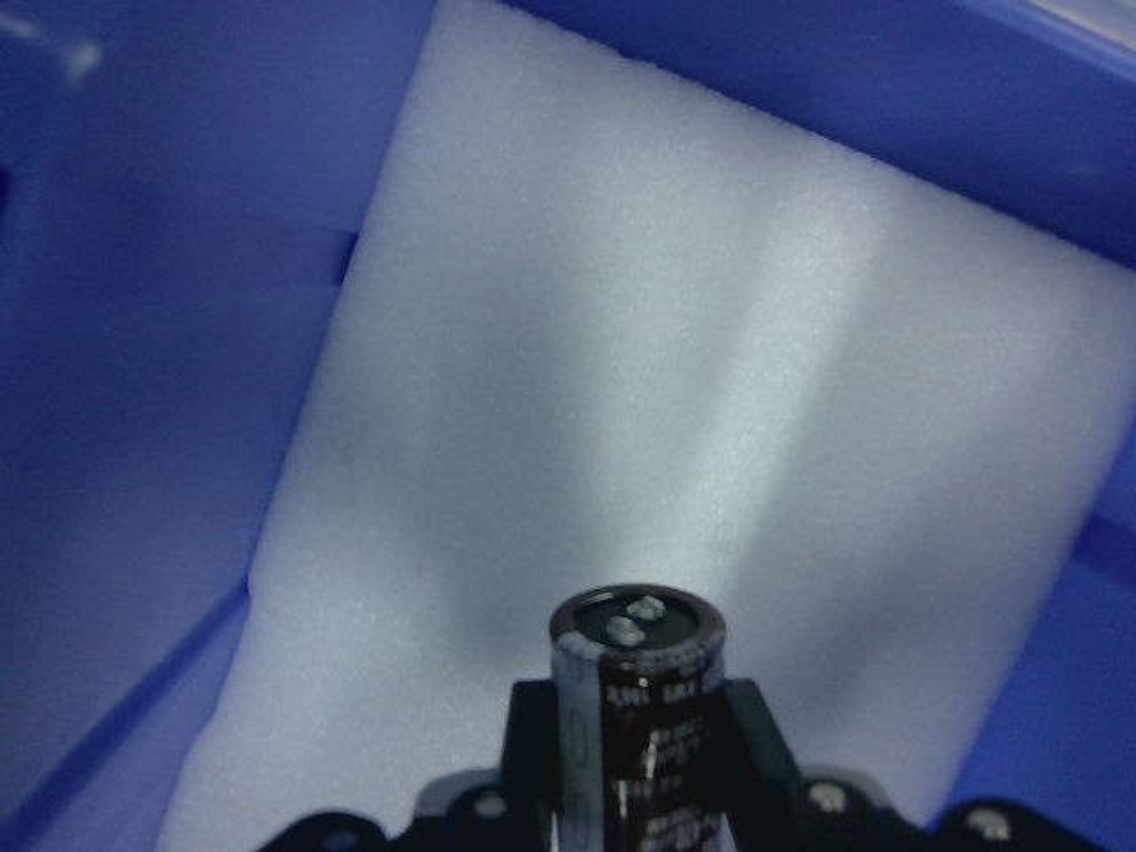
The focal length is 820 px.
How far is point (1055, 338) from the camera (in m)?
0.206
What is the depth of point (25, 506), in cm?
10.0
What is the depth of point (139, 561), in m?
0.138
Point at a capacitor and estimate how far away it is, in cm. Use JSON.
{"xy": [636, 648], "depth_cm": 13.9}
